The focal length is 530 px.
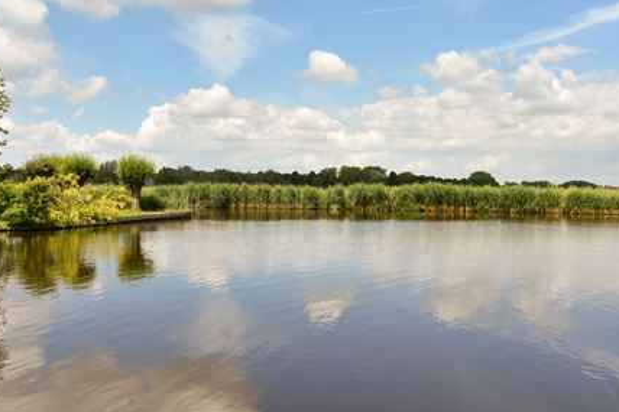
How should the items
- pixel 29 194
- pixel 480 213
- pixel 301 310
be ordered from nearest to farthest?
pixel 301 310 → pixel 29 194 → pixel 480 213

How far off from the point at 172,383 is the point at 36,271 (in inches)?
429

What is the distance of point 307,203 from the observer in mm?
54811

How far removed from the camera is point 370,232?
29.9 metres

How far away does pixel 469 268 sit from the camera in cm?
1686

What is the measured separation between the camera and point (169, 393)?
6.87 m

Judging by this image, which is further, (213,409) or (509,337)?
(509,337)

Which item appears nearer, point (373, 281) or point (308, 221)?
point (373, 281)

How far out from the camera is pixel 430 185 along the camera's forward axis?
4971 cm

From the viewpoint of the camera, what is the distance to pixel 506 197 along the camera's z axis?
4972cm

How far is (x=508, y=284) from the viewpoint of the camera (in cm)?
1421

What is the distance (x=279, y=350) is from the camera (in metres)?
8.57

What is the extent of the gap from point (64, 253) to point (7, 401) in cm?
1448

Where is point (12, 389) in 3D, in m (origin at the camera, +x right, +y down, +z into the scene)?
(-3.74, 2.32, 7.07)

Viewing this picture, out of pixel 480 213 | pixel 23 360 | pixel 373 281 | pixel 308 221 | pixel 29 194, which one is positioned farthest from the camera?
pixel 480 213

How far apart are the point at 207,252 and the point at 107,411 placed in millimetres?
14458

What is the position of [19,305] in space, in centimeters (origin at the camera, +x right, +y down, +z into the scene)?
(-608, 209, 1169)

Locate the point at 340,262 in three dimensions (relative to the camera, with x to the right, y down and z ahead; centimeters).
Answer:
(109, 190, 1807)

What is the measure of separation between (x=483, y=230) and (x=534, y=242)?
599 cm

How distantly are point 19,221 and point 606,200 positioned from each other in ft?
148

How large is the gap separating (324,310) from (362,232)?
61.3ft

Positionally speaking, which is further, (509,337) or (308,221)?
(308,221)

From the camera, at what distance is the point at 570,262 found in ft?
60.2
